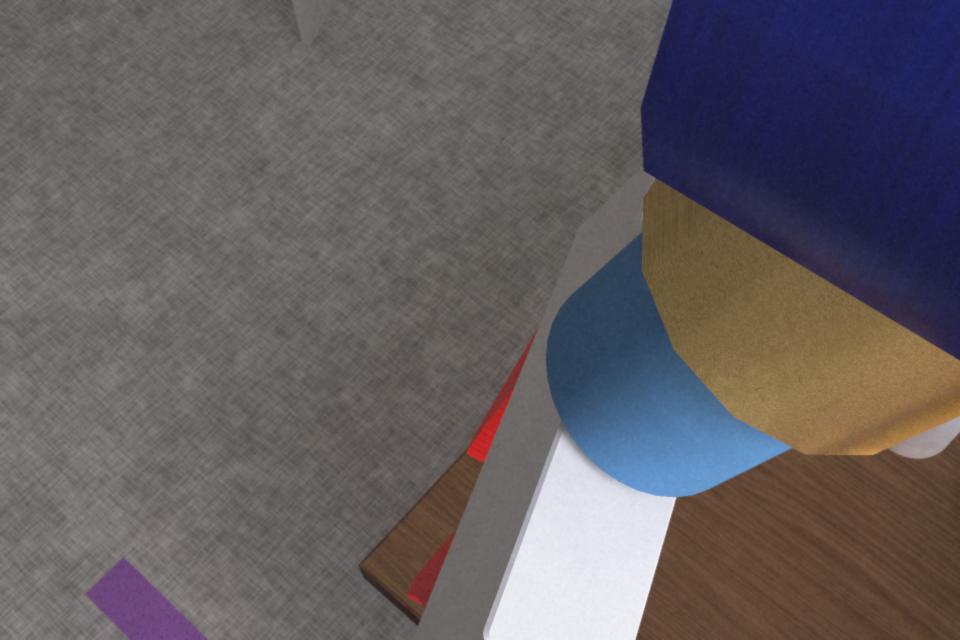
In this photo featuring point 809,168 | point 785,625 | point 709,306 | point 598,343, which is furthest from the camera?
point 785,625

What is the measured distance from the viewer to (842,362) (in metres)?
0.179

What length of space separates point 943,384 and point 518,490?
0.104 metres

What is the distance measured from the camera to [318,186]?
1858mm

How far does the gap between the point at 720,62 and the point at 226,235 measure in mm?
1726

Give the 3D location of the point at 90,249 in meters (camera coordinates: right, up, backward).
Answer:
(-0.615, 0.111, -1.810)

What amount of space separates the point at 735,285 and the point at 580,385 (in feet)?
0.201

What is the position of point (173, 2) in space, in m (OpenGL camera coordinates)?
(-0.550, 0.570, -2.058)

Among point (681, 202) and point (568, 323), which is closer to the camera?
point (681, 202)

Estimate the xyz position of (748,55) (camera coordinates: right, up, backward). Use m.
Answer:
(0.034, 0.034, -0.145)

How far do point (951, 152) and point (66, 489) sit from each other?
5.365 feet

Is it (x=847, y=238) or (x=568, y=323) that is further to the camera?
(x=568, y=323)

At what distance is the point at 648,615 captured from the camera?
66.6 centimetres

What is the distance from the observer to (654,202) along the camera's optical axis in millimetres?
208

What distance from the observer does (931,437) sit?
67.9 cm

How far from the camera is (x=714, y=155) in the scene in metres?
0.159

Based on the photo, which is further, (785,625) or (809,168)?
(785,625)

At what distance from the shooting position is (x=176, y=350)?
1.720m

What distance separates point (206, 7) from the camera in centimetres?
205.0

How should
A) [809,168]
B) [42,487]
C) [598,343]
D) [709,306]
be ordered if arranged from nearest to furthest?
[809,168], [709,306], [598,343], [42,487]

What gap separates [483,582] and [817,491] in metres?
0.504

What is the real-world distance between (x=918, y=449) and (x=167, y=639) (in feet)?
1.521

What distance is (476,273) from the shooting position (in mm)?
1773
